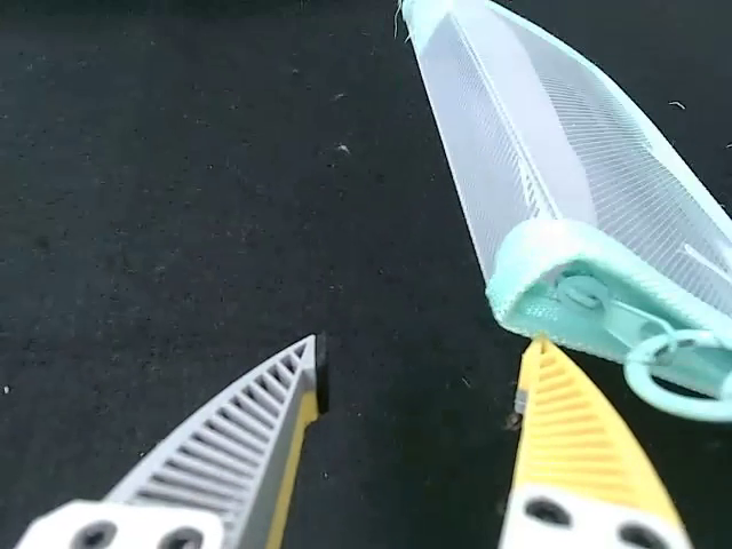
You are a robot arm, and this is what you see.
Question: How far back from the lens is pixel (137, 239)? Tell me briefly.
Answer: Close to 26.9 cm.

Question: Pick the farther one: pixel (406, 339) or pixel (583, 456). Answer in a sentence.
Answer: Pixel (406, 339) is deeper.

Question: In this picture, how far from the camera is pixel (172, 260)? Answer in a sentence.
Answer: Pixel (172, 260) sits about 26.1 cm away.

